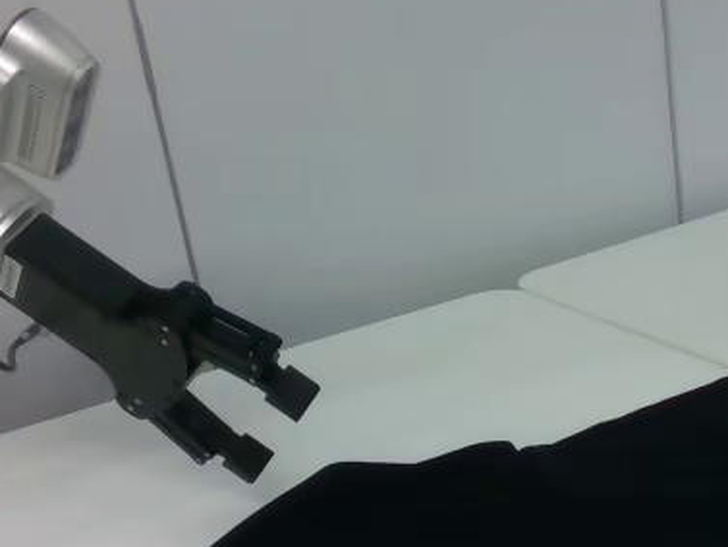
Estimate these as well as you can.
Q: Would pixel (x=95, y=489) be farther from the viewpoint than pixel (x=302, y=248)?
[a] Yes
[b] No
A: b
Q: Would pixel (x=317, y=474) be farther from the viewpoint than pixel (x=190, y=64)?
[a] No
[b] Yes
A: a
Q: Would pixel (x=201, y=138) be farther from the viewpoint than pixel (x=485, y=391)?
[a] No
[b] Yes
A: b
